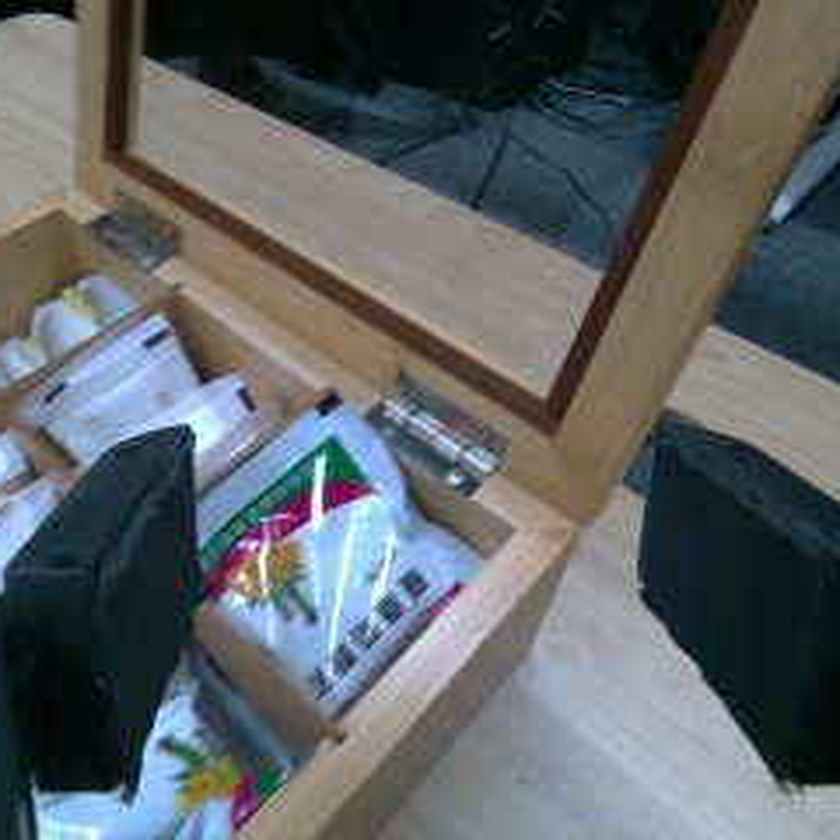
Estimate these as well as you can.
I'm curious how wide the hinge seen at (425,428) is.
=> about 1.7 cm
